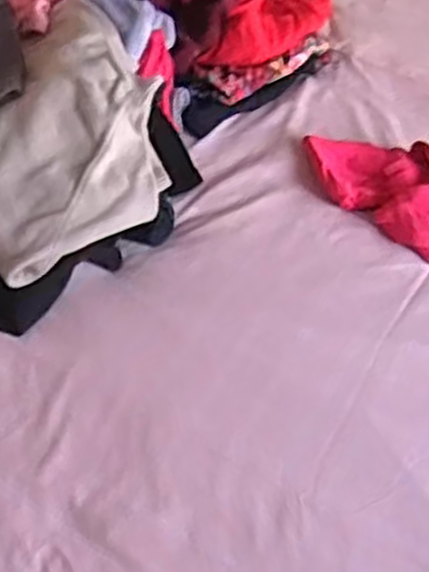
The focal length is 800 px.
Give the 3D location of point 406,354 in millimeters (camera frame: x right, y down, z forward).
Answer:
(274, 99, 1155)

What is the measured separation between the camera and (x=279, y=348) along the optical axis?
3.709 ft

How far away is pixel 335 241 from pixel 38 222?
470 millimetres

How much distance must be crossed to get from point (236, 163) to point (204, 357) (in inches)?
16.32

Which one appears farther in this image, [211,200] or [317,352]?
[211,200]

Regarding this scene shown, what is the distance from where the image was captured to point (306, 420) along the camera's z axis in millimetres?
1054

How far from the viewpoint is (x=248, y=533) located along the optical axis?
954mm

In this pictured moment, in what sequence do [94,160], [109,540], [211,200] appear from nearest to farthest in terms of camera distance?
[109,540], [94,160], [211,200]

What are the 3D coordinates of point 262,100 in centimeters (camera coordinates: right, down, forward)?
(8.9, -34.8, 153.3)

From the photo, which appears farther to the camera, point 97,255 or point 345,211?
point 345,211

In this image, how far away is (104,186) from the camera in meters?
1.148

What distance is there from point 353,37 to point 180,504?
105.6 cm

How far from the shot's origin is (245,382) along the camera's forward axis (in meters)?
1.091

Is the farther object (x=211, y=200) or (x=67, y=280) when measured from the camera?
(x=211, y=200)

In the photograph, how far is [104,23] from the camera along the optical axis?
1.293m

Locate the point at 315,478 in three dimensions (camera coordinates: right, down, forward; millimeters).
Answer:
(127, 244, 1002)

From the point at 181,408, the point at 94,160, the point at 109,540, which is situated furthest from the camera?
the point at 94,160

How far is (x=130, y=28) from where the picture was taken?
1320mm

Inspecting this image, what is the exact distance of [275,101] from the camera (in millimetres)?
1548

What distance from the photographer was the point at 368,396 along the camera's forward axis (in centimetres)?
107.6

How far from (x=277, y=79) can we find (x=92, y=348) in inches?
27.63

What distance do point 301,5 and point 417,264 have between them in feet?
2.131

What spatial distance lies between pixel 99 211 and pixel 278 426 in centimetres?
39.4
